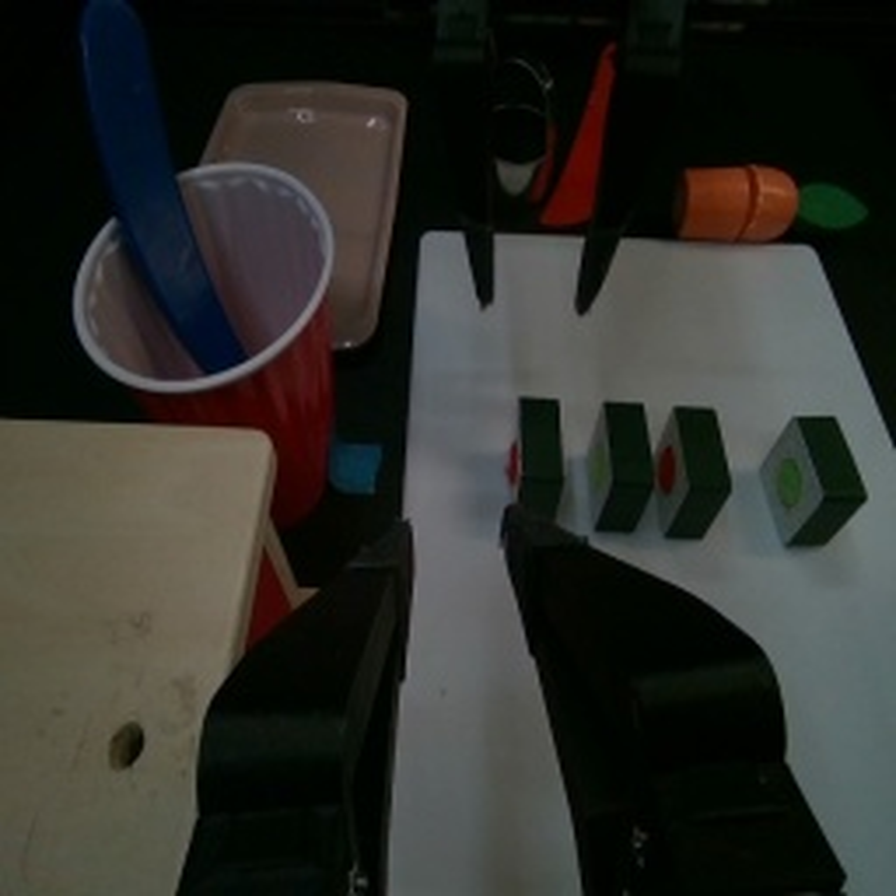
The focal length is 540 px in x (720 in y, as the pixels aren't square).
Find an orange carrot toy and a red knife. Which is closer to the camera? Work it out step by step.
Orange carrot toy: pixel (740, 201), depth ≈ 32.1 cm
Red knife: pixel (589, 124), depth ≈ 39.3 cm
Comparison: 32.1 < 39.3
Closer to the camera: orange carrot toy
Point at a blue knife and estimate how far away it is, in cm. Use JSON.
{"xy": [134, 180], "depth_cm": 19.9}
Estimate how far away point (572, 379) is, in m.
0.295
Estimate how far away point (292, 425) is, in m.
0.211
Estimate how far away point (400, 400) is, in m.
0.291
